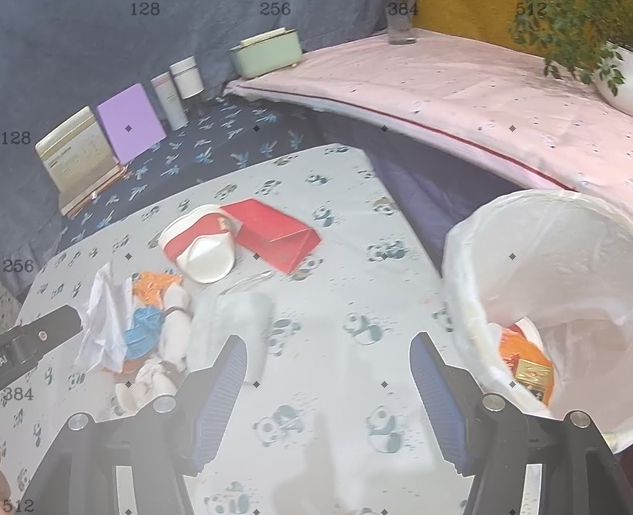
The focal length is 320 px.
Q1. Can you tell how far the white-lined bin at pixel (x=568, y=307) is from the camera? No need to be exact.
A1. 12 inches

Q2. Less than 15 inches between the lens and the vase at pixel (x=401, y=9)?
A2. nope

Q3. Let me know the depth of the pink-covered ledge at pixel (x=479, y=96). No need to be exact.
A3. 17 inches

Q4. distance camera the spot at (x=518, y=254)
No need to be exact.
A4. 12 inches

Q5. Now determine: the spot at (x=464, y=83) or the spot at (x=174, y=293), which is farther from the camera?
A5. the spot at (x=464, y=83)

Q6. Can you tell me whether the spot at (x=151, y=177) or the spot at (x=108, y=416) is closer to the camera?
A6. the spot at (x=108, y=416)

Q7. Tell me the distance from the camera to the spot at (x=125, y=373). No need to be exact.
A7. 10 inches

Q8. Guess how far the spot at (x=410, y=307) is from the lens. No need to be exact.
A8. 9 inches

